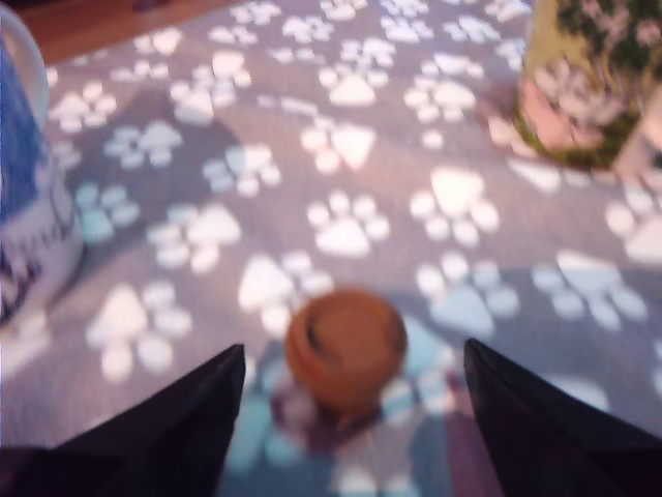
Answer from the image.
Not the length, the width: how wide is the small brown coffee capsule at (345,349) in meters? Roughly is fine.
0.03 m
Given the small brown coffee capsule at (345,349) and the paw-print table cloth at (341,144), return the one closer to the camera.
the small brown coffee capsule
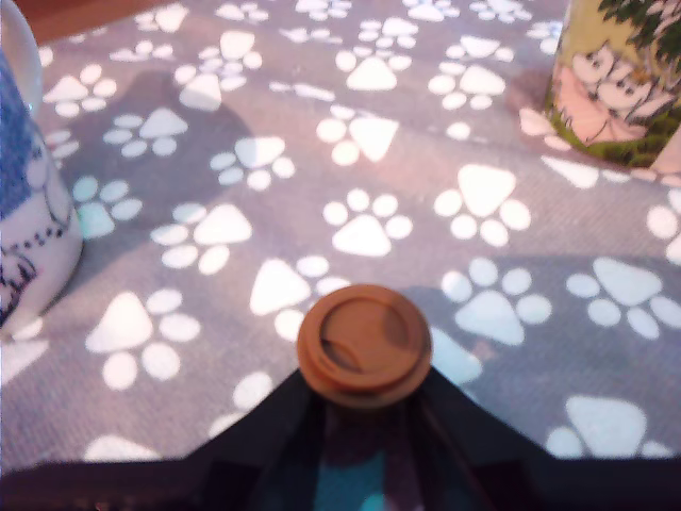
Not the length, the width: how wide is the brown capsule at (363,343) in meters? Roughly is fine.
0.03 m
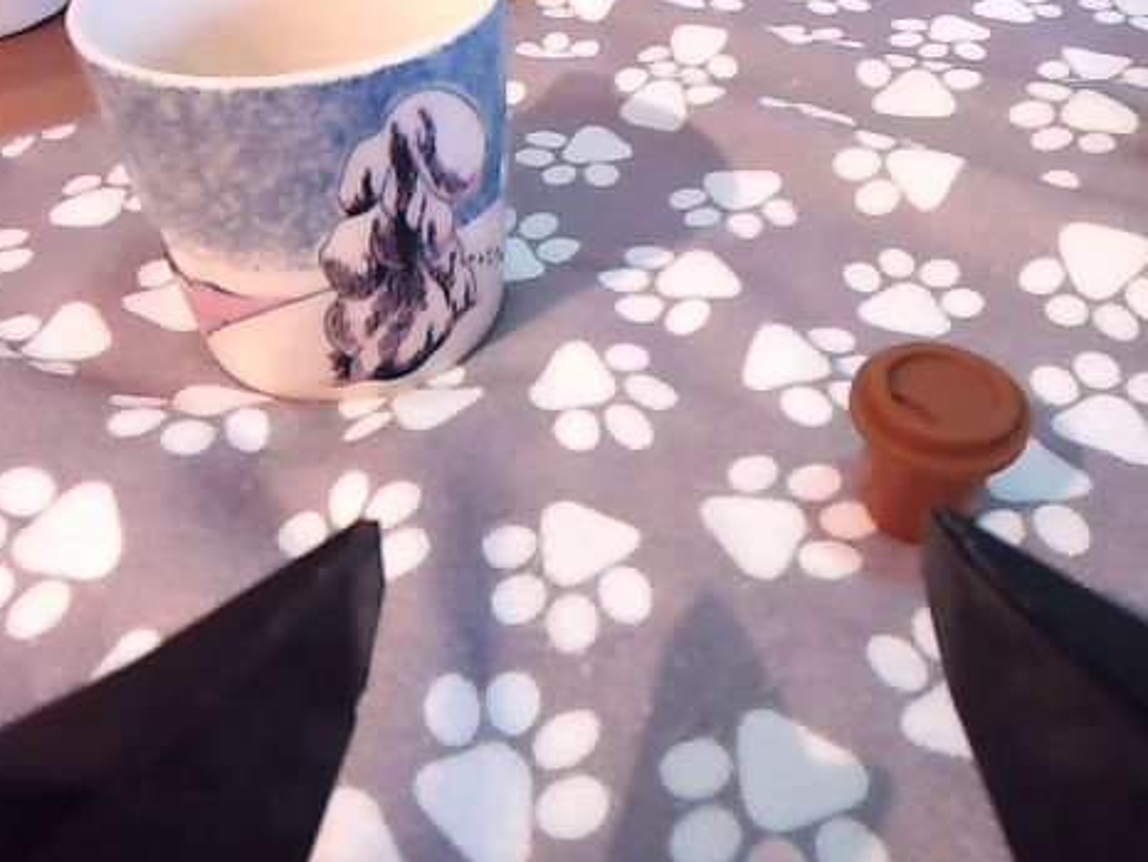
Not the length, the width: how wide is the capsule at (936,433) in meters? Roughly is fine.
0.03 m
